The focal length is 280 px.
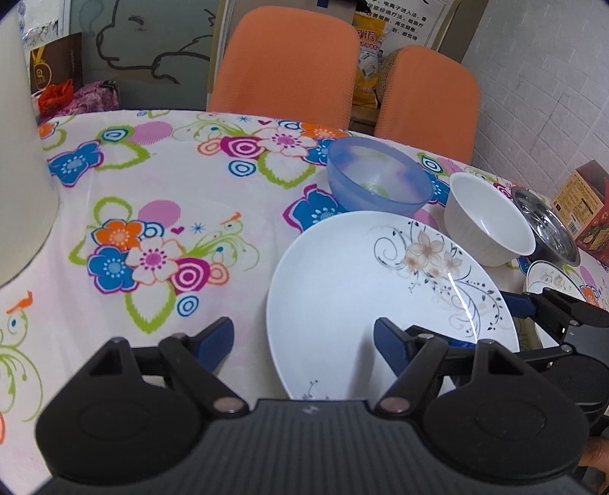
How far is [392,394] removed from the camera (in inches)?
2.57

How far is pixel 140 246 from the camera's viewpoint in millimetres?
177

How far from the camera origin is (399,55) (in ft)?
2.189

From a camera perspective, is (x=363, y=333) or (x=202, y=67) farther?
(x=202, y=67)

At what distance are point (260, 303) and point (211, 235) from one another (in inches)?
2.61

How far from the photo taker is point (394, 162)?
27.6 centimetres

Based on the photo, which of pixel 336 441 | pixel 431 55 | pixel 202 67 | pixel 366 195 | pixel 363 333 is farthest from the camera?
pixel 202 67

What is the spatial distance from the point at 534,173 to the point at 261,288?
3.186ft

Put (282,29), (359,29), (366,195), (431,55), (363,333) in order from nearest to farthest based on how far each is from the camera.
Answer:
(363,333)
(366,195)
(282,29)
(431,55)
(359,29)

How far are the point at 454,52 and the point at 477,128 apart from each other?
433mm

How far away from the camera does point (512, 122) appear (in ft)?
2.547

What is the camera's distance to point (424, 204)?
0.221 m

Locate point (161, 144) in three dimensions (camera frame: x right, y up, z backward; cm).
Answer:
(-16.5, 11.7, -25.8)

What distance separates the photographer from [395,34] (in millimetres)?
935

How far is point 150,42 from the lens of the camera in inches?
33.82

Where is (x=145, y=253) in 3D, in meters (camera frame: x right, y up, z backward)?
(-0.120, 0.000, -0.175)

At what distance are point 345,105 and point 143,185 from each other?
0.617m

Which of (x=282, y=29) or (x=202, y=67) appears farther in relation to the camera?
(x=202, y=67)

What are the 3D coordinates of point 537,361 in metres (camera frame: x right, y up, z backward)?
(0.115, -0.056, -0.104)

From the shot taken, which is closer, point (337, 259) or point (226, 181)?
point (337, 259)

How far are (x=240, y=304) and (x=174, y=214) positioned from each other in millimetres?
96

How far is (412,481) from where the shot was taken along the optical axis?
1.42 inches

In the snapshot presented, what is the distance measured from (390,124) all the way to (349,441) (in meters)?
0.864
